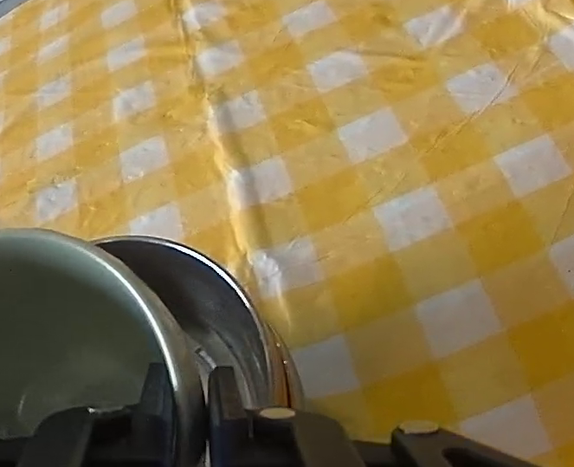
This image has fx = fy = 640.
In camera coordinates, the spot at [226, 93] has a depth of 380 mm.
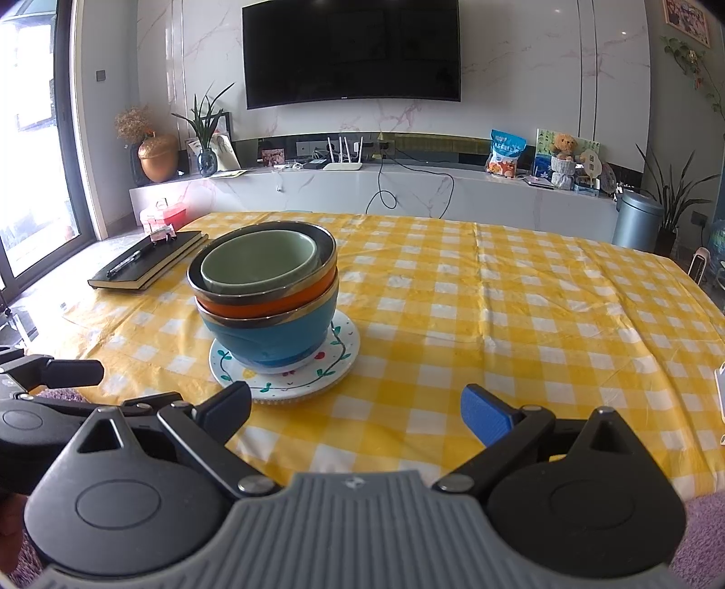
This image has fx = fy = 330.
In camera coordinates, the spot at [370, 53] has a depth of 1377 mm.
